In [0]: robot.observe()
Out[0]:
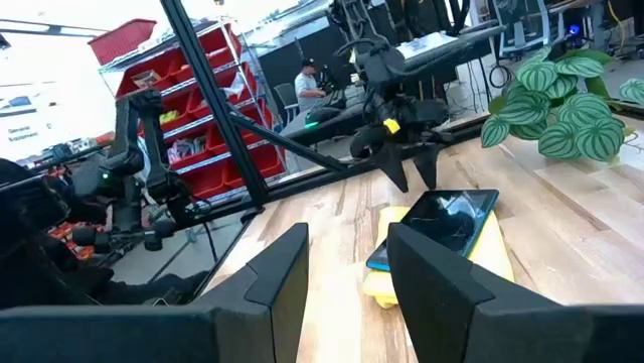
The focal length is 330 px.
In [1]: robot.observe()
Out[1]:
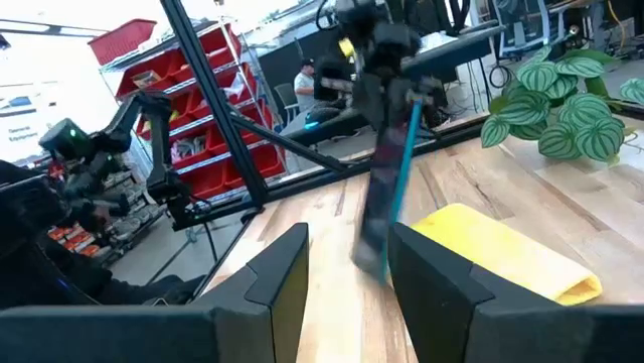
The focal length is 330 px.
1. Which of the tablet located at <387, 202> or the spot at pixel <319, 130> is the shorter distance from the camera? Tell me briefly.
The tablet located at <387, 202> is in front.
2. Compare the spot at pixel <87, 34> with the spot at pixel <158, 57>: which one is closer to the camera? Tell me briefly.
The spot at pixel <158, 57> is closer.
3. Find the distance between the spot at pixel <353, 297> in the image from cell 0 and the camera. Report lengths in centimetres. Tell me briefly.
The spot at pixel <353, 297> in the image from cell 0 sits about 38.2 centimetres away.
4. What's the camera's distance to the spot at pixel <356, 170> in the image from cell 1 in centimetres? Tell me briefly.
The camera is 77.6 centimetres from the spot at pixel <356, 170> in the image from cell 1.
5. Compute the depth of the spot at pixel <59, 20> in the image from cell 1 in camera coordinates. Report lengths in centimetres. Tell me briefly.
Somewhere near 336.7 centimetres.
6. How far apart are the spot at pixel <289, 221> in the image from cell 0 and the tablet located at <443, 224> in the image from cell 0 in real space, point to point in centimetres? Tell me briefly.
Around 33.5 centimetres, point to point.
